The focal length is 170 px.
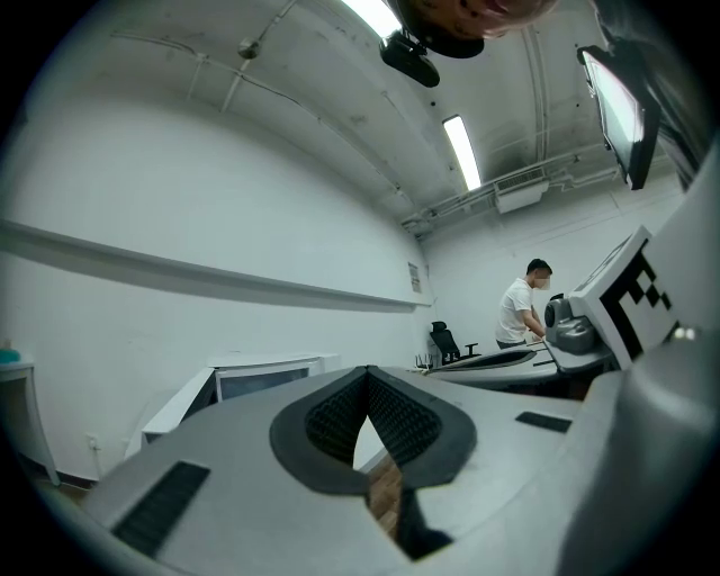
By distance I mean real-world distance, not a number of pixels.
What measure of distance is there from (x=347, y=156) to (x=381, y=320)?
197.3cm

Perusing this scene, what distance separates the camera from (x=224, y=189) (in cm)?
86.5

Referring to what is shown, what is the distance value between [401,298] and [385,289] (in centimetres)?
37.2

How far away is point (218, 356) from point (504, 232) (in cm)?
393.2

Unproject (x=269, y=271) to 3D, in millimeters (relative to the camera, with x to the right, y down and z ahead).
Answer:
(-623, -110, 1038)

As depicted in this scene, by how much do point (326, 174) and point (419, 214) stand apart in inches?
62.85

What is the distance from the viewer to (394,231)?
259.3 centimetres

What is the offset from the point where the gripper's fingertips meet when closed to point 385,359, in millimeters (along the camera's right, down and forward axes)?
(242, 781, 1786)

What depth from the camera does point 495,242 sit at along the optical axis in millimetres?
2510

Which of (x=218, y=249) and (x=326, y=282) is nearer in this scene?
(x=218, y=249)

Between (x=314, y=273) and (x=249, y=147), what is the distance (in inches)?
48.91

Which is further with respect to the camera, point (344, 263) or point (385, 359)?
point (385, 359)

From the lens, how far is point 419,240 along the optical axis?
3396 mm

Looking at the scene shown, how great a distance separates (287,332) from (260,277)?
438 millimetres

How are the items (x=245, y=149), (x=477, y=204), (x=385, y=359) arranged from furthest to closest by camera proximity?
(x=477, y=204) → (x=385, y=359) → (x=245, y=149)

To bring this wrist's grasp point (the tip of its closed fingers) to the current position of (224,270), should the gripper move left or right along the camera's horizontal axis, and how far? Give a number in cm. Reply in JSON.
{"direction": "left", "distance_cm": 81.6}

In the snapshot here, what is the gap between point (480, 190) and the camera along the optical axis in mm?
2165

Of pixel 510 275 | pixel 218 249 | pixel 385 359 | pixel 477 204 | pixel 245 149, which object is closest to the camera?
pixel 218 249

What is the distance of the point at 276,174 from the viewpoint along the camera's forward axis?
3.932 feet

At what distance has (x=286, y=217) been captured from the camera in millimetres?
1216

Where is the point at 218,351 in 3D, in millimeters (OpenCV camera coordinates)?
(-853, 373, 790)

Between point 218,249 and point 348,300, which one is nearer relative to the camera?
point 218,249

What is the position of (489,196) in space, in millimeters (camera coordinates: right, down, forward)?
(2161, -1582, 2322)

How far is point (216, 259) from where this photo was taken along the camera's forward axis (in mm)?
798

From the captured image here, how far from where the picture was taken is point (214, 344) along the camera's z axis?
2.560ft

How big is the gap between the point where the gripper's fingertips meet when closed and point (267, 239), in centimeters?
124.1

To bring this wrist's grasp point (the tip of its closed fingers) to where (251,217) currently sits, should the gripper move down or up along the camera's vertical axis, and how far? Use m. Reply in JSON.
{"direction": "up", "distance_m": 0.541}
